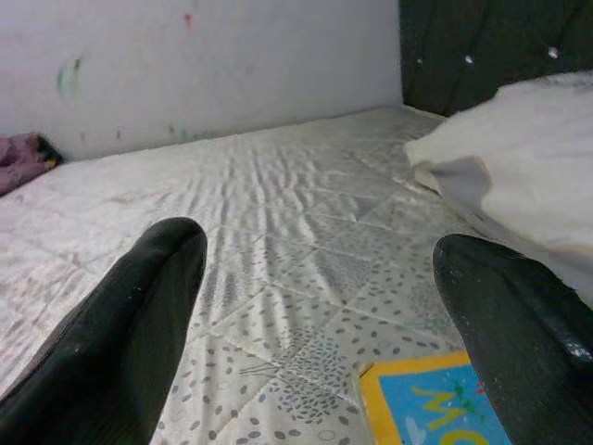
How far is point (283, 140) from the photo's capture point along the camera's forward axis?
46.23 inches

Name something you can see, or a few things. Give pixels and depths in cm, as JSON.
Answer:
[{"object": "purple cloth", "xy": [23, 158], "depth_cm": 122.1}]

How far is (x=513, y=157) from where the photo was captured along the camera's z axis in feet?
1.331

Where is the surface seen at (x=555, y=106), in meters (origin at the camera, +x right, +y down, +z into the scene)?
(0.294, -0.130, 0.426)

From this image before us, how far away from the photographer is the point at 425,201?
2.047 ft

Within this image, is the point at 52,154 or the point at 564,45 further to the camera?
the point at 52,154

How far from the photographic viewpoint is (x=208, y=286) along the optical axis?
0.476 metres

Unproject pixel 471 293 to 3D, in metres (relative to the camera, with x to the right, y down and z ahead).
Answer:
(0.040, 0.017, 0.086)

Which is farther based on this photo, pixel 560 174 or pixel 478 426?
pixel 560 174

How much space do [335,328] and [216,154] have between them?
0.865 meters

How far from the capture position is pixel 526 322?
0.067 m

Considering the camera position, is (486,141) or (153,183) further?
(153,183)

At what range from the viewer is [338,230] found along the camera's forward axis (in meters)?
0.570

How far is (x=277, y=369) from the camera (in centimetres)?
33.7

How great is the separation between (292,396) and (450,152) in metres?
0.403

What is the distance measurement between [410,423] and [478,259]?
23.5 centimetres

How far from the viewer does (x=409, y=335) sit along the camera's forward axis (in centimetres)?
35.4

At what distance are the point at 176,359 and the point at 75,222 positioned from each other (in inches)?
31.54
